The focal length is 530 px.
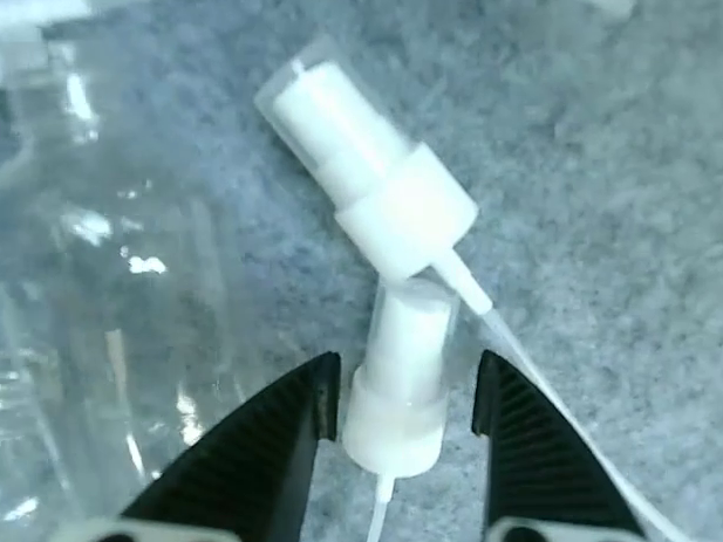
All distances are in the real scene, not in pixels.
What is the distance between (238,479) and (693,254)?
10.4 centimetres

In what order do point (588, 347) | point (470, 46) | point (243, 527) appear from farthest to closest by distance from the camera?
point (588, 347), point (470, 46), point (243, 527)

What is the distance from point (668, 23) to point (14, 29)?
0.13 m

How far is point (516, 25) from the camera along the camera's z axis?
10.0 cm

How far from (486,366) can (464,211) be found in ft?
0.14

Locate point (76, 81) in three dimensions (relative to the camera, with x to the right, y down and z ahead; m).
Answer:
(-0.057, -0.038, 0.108)

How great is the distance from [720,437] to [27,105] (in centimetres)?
17.9

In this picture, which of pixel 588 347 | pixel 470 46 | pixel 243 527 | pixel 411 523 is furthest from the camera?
pixel 411 523

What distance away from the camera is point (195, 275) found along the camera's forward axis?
0.405 feet

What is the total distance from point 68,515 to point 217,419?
60 mm

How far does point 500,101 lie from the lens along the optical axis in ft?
0.34

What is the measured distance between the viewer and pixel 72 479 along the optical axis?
5.91 inches

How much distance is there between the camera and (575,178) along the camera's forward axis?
4.32 inches

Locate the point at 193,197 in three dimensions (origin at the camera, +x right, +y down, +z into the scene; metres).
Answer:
(-0.036, -0.016, 0.116)

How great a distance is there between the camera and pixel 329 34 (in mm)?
102

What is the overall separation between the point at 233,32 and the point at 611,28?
0.07 meters

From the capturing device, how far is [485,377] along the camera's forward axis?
0.12 meters

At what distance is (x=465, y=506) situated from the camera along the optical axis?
0.15 m

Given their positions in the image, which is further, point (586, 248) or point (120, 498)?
point (120, 498)

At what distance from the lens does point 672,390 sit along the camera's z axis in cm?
12.8

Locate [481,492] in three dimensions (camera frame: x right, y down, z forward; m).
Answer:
(0.033, 0.061, 0.144)

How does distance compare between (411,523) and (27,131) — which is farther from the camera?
(411,523)
